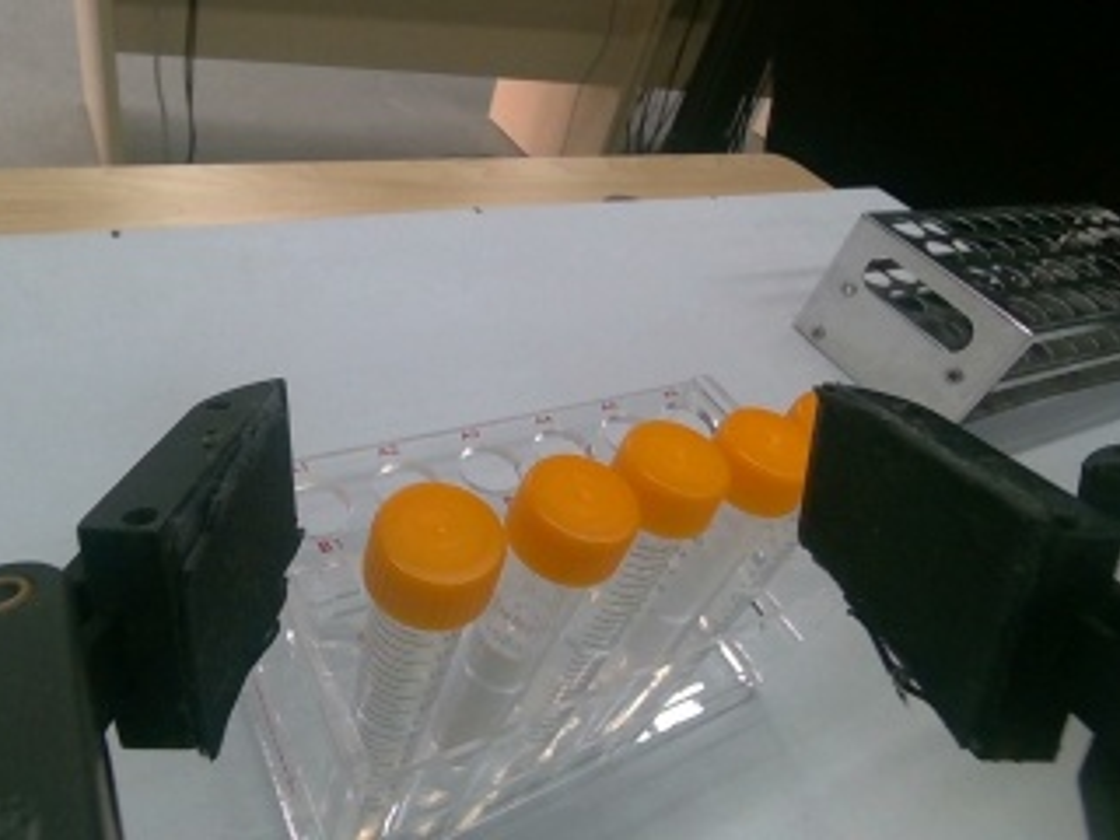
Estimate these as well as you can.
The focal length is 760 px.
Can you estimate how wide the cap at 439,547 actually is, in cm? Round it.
2 centimetres
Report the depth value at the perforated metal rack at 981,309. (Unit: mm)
343 millimetres
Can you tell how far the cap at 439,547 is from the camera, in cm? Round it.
11 centimetres
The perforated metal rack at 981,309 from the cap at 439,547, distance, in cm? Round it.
34 centimetres
